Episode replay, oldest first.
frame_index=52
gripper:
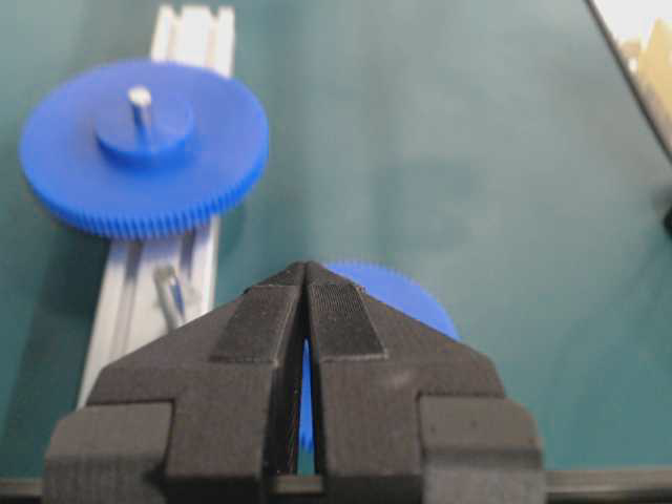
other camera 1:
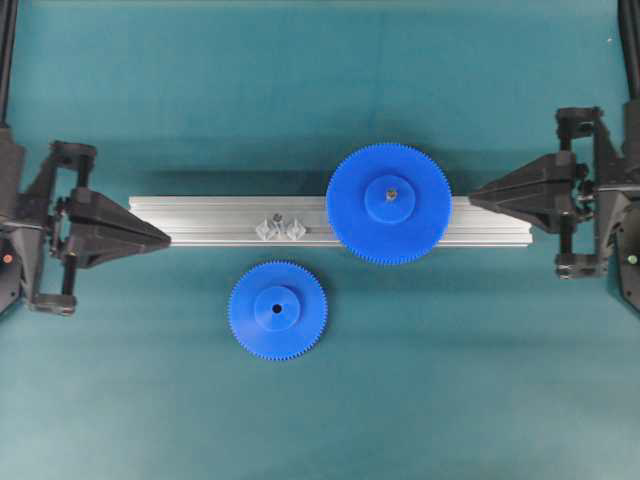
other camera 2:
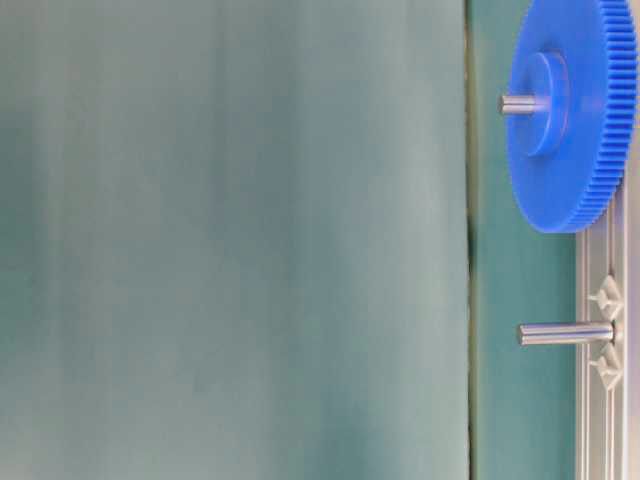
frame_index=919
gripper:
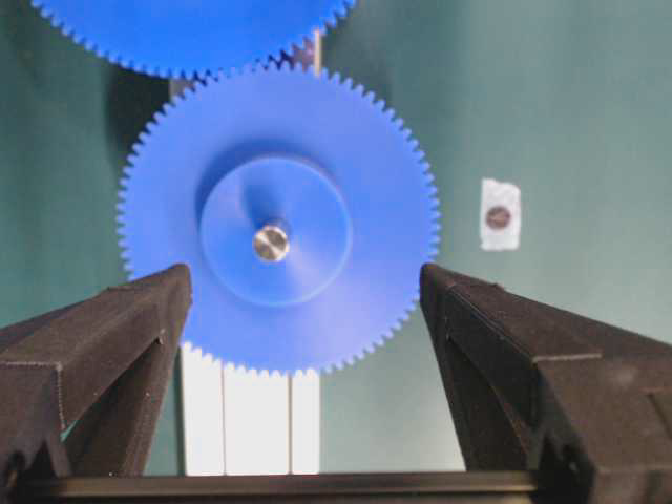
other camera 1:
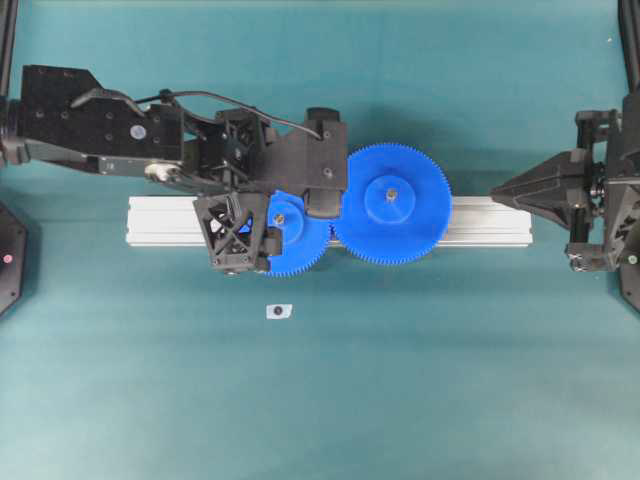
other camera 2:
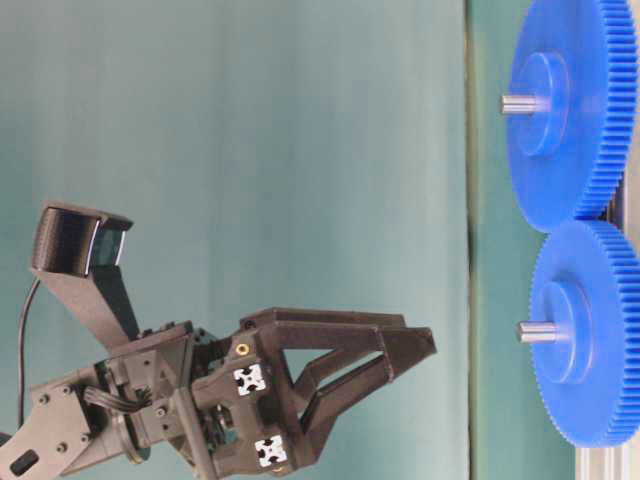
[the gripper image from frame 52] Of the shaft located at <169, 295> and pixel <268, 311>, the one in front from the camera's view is pixel <268, 311>.
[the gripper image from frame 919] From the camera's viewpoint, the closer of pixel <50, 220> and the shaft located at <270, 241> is the shaft located at <270, 241>.
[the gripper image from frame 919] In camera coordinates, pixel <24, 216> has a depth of thirty-two centimetres.
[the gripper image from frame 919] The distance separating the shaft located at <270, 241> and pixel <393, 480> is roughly sixteen centimetres.
